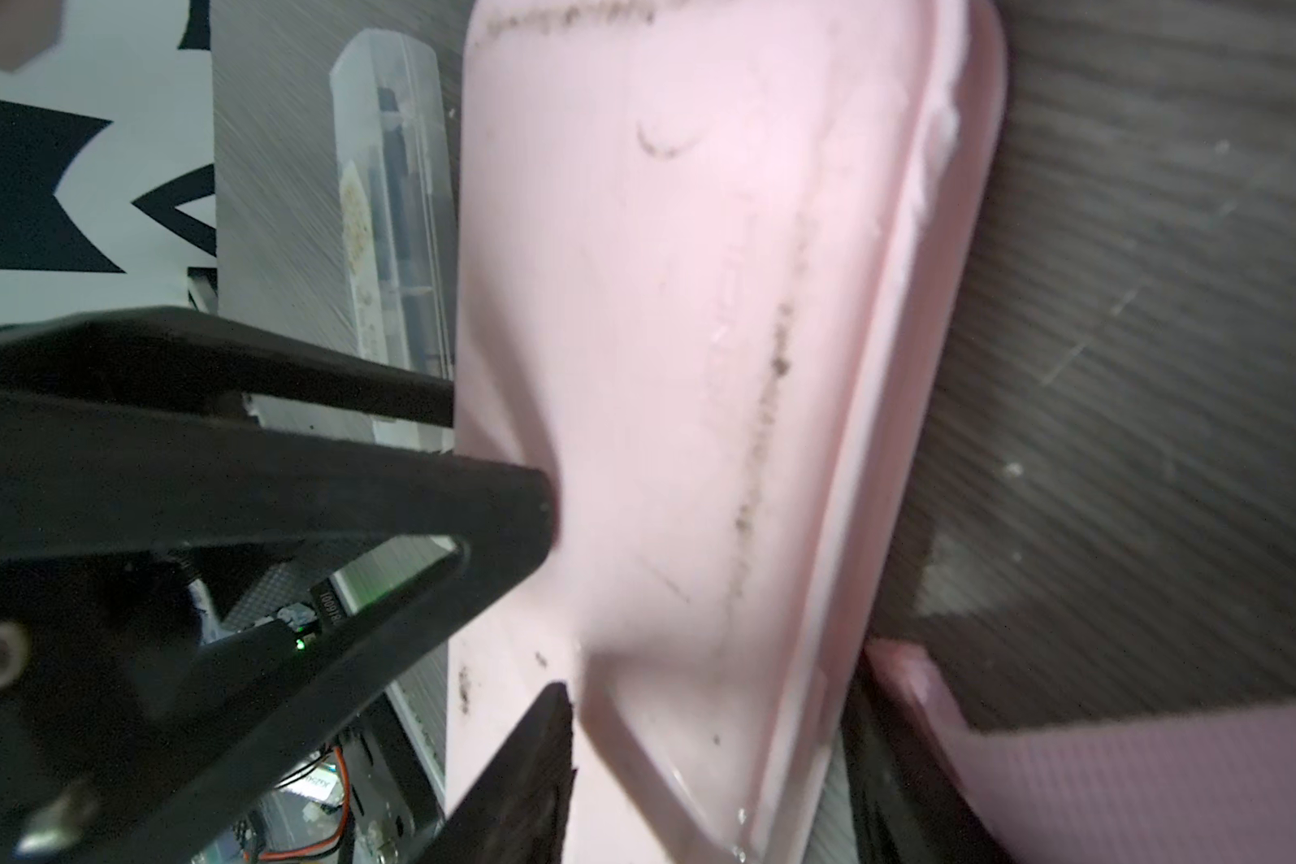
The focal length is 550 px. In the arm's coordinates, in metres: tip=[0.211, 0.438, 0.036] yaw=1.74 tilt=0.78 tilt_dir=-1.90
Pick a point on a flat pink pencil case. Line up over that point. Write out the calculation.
Flat pink pencil case: pixel (684, 242)
Where the gripper would land: (710, 705)
Offset right in the image ≈ 0.009 m (measured parallel to the ground, though from here the point appears left of the landing spot)
Offset up in the image ≈ 0.070 m
Image right, in the arm's axes = (cos(yaw), sin(yaw)) = (cos(1.74), sin(1.74)) = (-0.168, 0.986)
Image up, in the arm's axes = (-sin(yaw), cos(yaw)) = (-0.986, -0.168)
Move = offset right × image right + offset up × image up = 0.009 × (-0.168, 0.986) + 0.070 × (-0.986, -0.168) = (-0.071, -0.003) m
New position = tip + move = (0.211, 0.438) + (-0.071, -0.003) = (0.140, 0.435) m
Distance to move = √((-0.071)² + (-0.003)²) = 0.071 m
Already lined up (within 0.02 m)? 0.071 ≥ 0.02, so no
